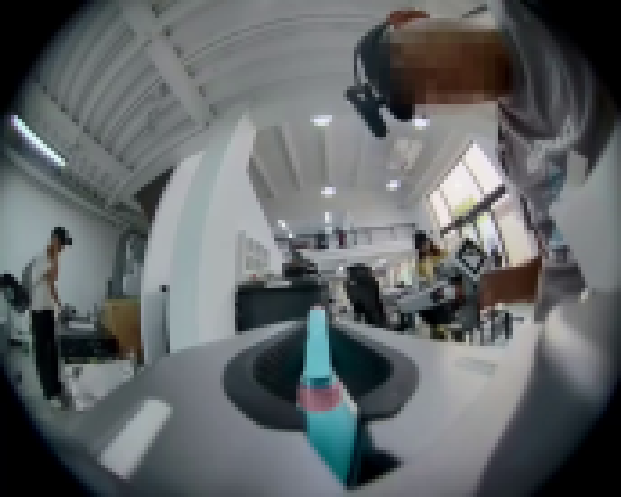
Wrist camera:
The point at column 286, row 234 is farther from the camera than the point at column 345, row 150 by two hundred thirty-four centimetres.
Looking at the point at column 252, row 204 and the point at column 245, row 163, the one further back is the point at column 252, row 204.
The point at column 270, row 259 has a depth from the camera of three hundred thirty-three centimetres.
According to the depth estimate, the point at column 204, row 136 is one hundred two centimetres from the camera.
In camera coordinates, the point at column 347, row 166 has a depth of five hundred eighty-six centimetres.
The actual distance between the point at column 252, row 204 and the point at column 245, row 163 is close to two hundred twenty centimetres.
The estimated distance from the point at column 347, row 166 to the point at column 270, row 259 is five hundred twenty-two centimetres.
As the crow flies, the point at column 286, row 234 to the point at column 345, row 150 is four hundred seventy-five centimetres.
